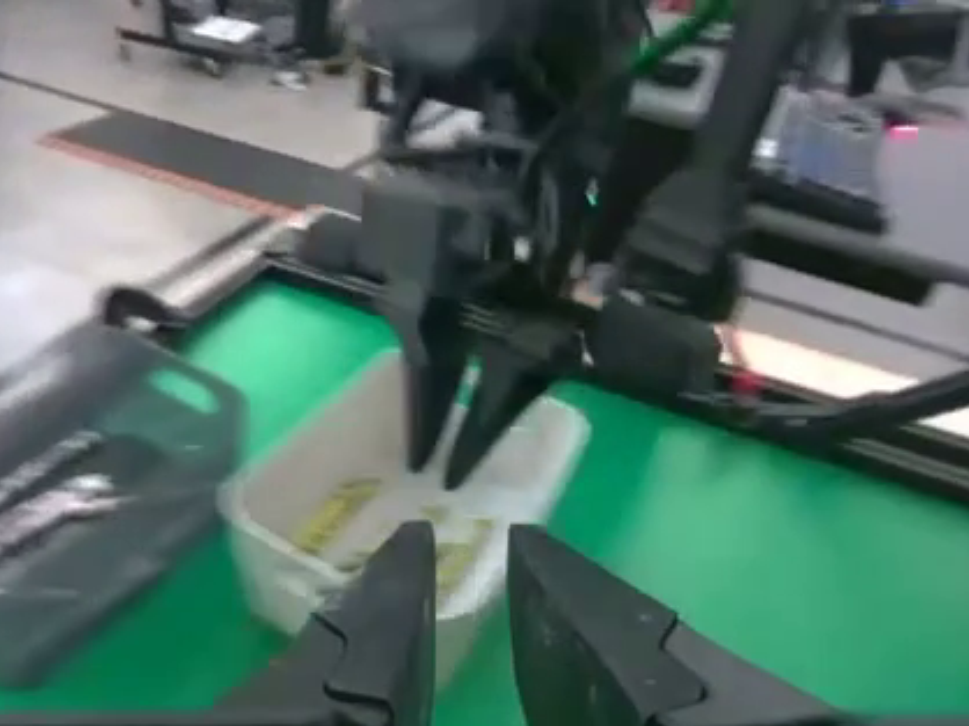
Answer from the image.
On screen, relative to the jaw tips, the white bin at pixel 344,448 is higher.
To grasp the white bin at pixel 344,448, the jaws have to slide left.
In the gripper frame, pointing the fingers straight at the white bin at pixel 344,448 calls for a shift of 50 mm left and 123 mm down.
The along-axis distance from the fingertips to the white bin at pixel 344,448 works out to 349 mm.
